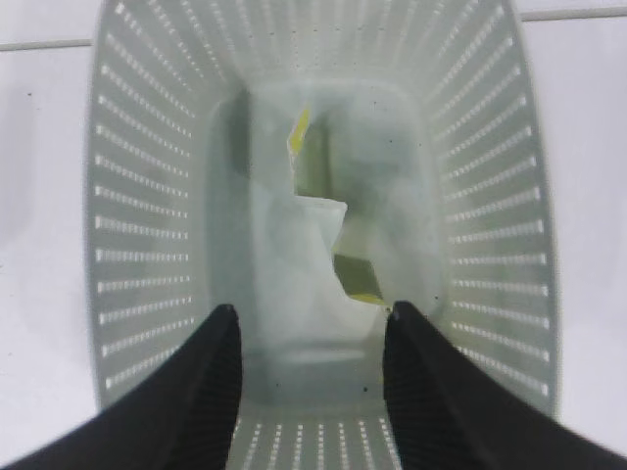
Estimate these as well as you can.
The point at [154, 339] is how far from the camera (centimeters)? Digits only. 20
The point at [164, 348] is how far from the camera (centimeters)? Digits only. 21
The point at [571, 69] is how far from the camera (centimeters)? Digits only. 25
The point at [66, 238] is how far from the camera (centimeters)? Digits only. 25
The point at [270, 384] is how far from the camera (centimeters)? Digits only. 24
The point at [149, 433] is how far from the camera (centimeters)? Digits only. 7
